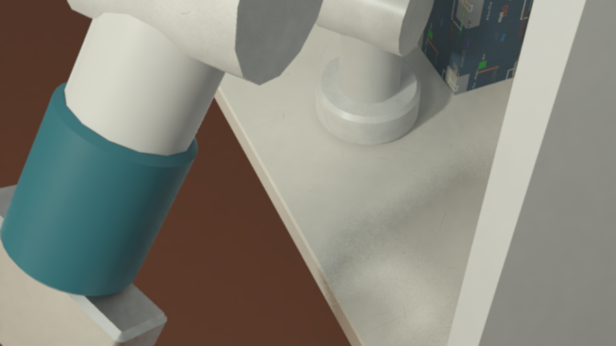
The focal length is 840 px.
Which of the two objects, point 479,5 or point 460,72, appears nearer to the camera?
point 479,5

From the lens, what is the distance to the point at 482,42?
738 mm

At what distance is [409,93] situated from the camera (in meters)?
0.732

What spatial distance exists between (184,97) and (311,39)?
529 mm

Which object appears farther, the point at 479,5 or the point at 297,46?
the point at 479,5

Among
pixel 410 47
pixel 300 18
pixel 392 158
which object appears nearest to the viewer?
pixel 300 18

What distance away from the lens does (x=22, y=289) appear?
1.196ft

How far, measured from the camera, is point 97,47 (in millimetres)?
309

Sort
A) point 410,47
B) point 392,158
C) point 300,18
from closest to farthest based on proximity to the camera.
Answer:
point 300,18 → point 410,47 → point 392,158

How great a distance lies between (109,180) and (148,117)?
1.16 inches

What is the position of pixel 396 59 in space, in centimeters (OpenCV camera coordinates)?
(7.3, -9.4, 69.6)

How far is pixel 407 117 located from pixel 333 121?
0.064m

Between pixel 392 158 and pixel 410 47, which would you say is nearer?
pixel 410 47

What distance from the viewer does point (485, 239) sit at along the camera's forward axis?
343 millimetres

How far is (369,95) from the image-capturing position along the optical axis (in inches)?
28.19

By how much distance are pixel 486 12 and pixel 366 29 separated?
12.6cm

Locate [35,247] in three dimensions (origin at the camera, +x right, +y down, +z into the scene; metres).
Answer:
(-0.109, 0.030, 0.336)

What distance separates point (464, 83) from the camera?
2.529ft

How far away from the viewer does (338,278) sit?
0.653 m

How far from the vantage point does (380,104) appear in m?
0.724

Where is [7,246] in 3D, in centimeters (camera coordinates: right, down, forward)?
(-12.3, 3.0, 34.5)

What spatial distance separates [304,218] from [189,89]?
38.6 cm

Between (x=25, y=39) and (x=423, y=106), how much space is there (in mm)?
1468
